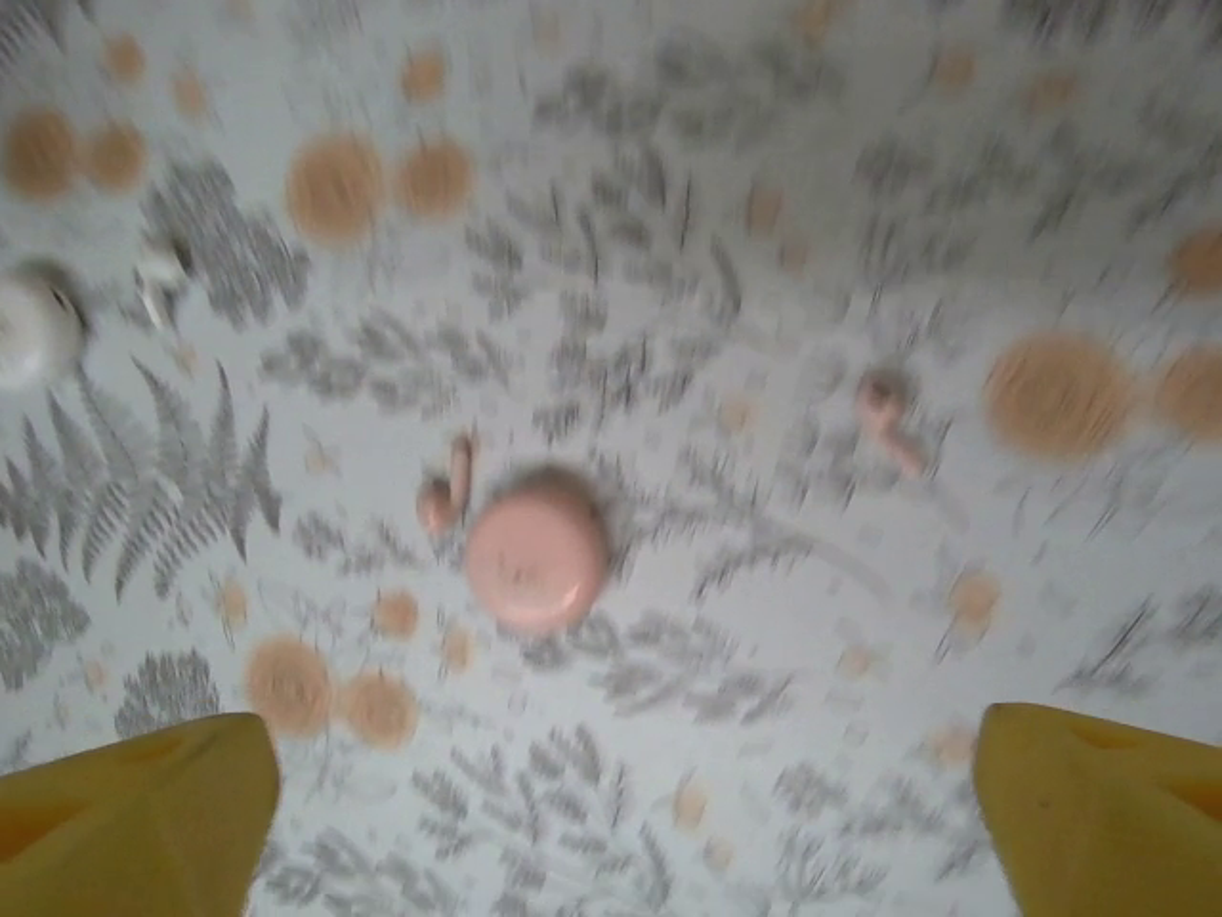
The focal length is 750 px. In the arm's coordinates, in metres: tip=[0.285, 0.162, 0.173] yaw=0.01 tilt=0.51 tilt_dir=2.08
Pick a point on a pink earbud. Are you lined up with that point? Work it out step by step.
Pink earbud: at (445, 493)
Spot straight below the gripper: (745, 567)
Offset right in the picture ≈ -0.109 m
Offset up in the picture ≈ 0.024 m
Picture right, in the arm's axes = (cos(yaw), sin(yaw)) = (cos(0.01), sin(0.01)) = (1.000, 0.010)
Picture up, in the arm's axes = (-sin(yaw), cos(yaw)) = (-0.010, 1.000)
Move = offset right × picture right + offset up × picture up = -0.109 × (1.000, 0.010) + 0.024 × (-0.010, 1.000) = (-0.109, 0.023) m
Goal = tip + move = (0.285, 0.162) + (-0.109, 0.023) = (0.176, 0.185) m
Length of the move = √((-0.109)² + 0.023²) = 0.111 m
Lined up (within 0.02 m)? 0.111 ≥ 0.02, so no
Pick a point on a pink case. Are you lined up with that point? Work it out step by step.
Pink case: at (537, 554)
Spot straight below the gripper: (745, 567)
Offset right in the picture ≈ -0.068 m
Offset up in the picture ≈ 0.005 m
Picture right, in the arm's axes = (cos(yaw), sin(yaw)) = (cos(0.01), sin(0.01)) = (1.000, 0.010)
Picture up, in the arm's axes = (-sin(yaw), cos(yaw)) = (-0.010, 1.000)
Move = offset right × picture right + offset up × picture up = -0.068 × (1.000, 0.010) + 0.005 × (-0.010, 1.000) = (-0.068, 0.004) m
Goal = tip + move = (0.285, 0.162) + (-0.068, 0.004) = (0.217, 0.166) m
Length of the move = √((-0.068)² + 0.004²) = 0.068 m
Lined up (within 0.02 m)? 0.068 ≥ 0.02, so no
